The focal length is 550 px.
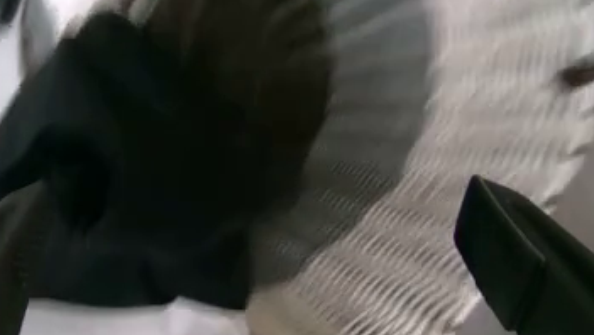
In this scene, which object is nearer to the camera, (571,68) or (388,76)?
(571,68)

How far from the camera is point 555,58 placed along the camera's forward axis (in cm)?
38.4

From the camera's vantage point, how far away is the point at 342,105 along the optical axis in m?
0.580

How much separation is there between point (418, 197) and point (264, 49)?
30.3 centimetres

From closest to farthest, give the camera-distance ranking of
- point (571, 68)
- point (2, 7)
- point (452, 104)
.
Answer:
point (571, 68)
point (452, 104)
point (2, 7)

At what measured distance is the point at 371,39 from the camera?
551mm

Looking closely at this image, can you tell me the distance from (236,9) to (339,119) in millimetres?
197

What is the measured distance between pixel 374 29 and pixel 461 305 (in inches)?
11.81

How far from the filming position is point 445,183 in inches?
16.60

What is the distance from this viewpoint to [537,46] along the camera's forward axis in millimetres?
396

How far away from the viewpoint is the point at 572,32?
37.4cm

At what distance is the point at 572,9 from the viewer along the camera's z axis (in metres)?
0.372

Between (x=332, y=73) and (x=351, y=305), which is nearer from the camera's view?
(x=351, y=305)

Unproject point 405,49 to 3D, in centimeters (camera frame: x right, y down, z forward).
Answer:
(9.4, -10.3, 51.3)

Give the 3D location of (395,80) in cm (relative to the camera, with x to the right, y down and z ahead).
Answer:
(8.7, -7.8, 52.4)

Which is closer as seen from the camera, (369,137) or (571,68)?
(571,68)

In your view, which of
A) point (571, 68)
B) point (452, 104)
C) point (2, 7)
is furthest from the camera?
point (2, 7)

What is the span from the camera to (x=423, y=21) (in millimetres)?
493

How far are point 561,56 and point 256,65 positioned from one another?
35.8cm

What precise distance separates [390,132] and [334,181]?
67 millimetres

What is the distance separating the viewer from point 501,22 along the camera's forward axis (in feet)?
1.386

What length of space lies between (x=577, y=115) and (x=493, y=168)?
59mm

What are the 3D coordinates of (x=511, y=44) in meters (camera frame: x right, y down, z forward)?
(0.148, -0.085, 0.414)
